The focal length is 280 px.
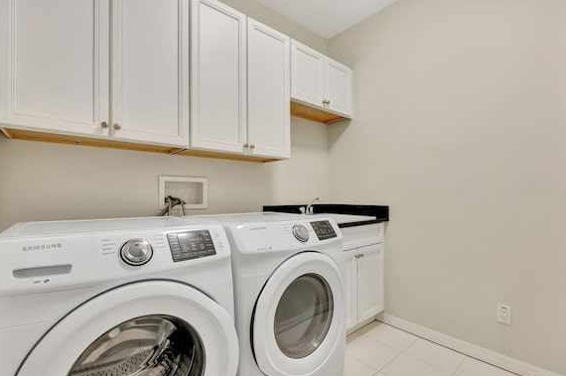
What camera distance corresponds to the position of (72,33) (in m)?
1.22

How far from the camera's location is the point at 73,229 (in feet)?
3.26

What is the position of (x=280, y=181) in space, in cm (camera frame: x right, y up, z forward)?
(-2, 6, 239)

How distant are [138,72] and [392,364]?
7.15 ft

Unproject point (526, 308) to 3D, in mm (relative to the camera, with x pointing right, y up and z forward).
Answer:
(1408, -696, 1602)

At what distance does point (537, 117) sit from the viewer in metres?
1.58

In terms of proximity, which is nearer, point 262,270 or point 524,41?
point 262,270

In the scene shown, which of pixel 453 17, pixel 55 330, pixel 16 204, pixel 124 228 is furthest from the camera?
pixel 453 17

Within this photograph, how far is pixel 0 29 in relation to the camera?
1.08 metres

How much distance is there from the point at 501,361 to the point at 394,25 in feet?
8.06

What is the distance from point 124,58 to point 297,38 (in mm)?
1630

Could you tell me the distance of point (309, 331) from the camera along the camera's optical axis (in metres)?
1.38

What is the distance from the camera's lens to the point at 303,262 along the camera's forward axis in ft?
3.99

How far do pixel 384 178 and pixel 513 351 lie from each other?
1.34 m

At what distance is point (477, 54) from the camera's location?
183 centimetres

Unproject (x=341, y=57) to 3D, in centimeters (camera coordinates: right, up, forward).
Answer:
(54, 123, 265)

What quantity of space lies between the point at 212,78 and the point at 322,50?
60.2 inches

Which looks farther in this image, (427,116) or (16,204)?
(427,116)

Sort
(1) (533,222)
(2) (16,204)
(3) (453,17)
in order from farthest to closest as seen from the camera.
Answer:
(3) (453,17)
(1) (533,222)
(2) (16,204)

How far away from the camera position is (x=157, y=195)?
1733 mm

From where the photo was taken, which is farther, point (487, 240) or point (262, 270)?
point (487, 240)

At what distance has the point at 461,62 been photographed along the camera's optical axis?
6.22 feet

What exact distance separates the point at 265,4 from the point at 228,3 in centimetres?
35
